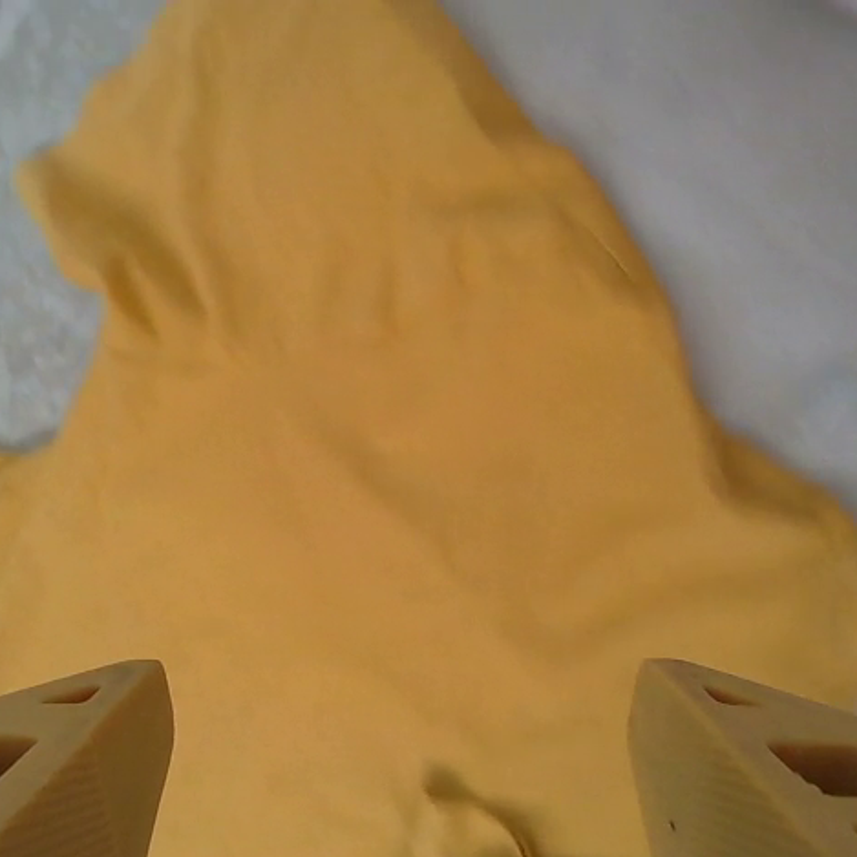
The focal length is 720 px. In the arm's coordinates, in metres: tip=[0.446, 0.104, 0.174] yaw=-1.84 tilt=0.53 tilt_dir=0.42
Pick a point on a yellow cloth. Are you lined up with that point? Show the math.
Yellow cloth: at (390, 474)
Going straight down, the gripper lands at: (568, 506)
Gap right in the image ≈ -0.065 m
Gap up in the image ≈ 0.009 m
Image right, in the arm's axes = (cos(yaw), sin(yaw)) = (cos(-1.84), sin(-1.84)) = (-0.266, -0.964)
Image up, in the arm's axes = (-sin(yaw), cos(yaw)) = (0.964, -0.266)
Move = gap right × image right + gap up × image up = -0.065 × (-0.266, -0.964) + 0.009 × (0.964, -0.266) = (0.026, 0.060) m
New position = tip + move = (0.446, 0.104) + (0.026, 0.060) = (0.472, 0.164) m
Length of the move = √(0.026² + 0.060²) = 0.065 m
Lined up (within 0.02 m)? 0.065 ≥ 0.02, so no
